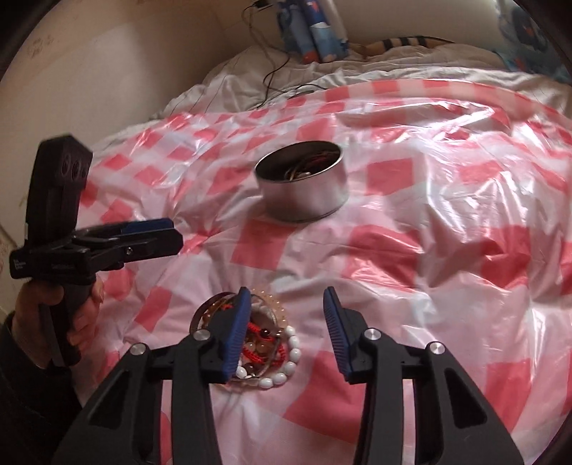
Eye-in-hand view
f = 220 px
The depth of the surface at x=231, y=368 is 0.070 m.
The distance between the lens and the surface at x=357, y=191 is 0.232 m.
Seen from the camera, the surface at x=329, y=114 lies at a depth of 0.317 m.
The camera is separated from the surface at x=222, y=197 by 0.294 m.
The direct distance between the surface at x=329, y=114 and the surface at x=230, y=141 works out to 0.212 m.
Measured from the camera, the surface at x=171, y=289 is 0.217 m away.
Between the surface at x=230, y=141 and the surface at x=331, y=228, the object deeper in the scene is the surface at x=230, y=141.
